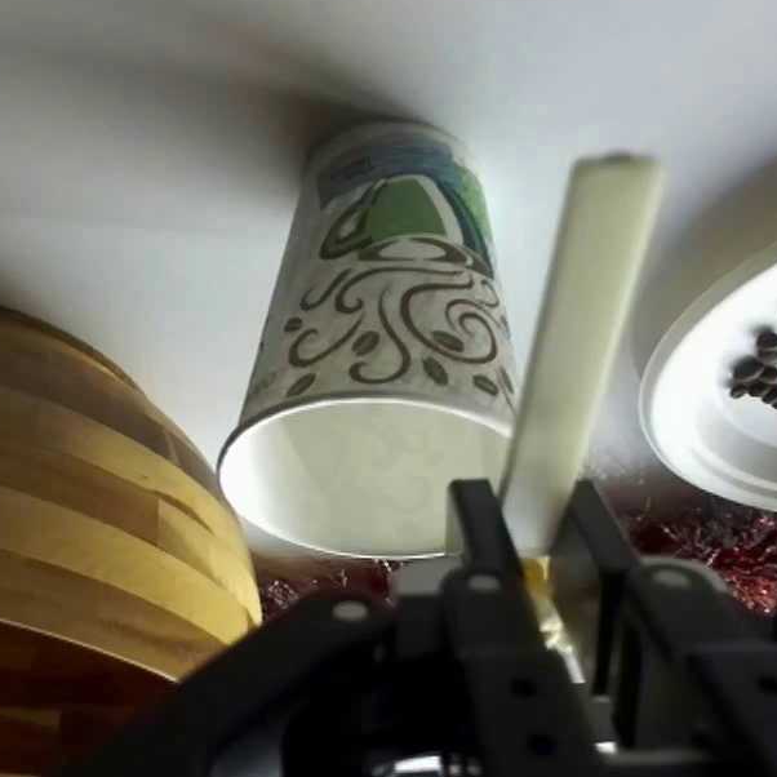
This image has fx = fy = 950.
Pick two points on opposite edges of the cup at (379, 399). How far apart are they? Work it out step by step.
True size ≈ 13.3 cm
Edges: (334, 553), (457, 142)
Apparent size = sqrt((457 - 334)^2 + (553 - 142)^2) = 429 px
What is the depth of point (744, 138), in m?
0.290
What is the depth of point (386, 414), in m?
0.307
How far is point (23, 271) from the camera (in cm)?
36.6
